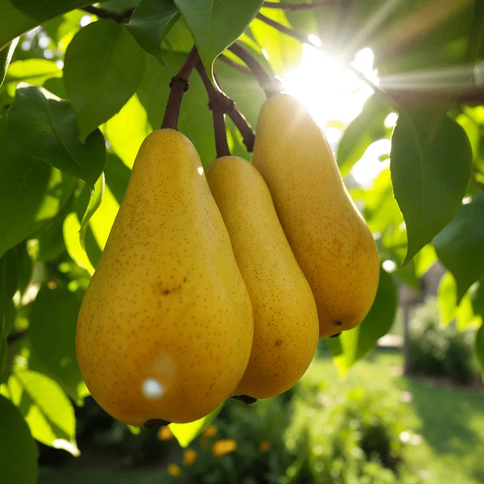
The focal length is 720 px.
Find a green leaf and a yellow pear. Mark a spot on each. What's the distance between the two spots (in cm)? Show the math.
Green leaf: pixel (427, 175), depth ≈ 37.5 cm
Yellow pear: pixel (166, 296), depth ≈ 30.5 cm
Gap in the image plane ≈ 14.1 cm
Depth gap = 37.5 − 30.5 = 7.0 cm
Distance = √(gap in the image plane² + depth gap²) = √(14.1² + 7.0²) = 15.7 cm
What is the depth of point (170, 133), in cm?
36.2
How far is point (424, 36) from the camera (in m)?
0.328
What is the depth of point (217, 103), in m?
0.402
